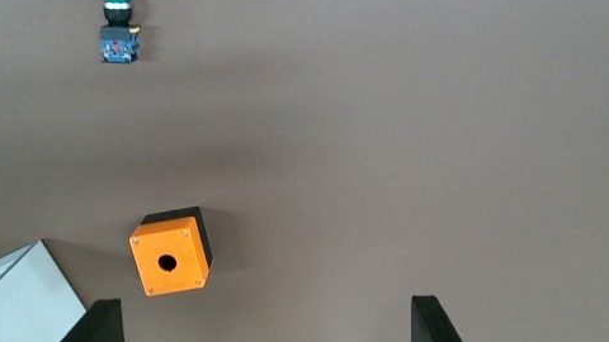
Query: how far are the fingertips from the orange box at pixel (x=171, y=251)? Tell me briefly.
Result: Estimated at 0.430m.
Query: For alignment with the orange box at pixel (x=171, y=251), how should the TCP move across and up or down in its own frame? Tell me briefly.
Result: It's 0.132m to the left and 0.129m down.
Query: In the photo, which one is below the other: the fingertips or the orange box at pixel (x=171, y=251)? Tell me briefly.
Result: In the photo, the fingertips are below the orange box at pixel (x=171, y=251).
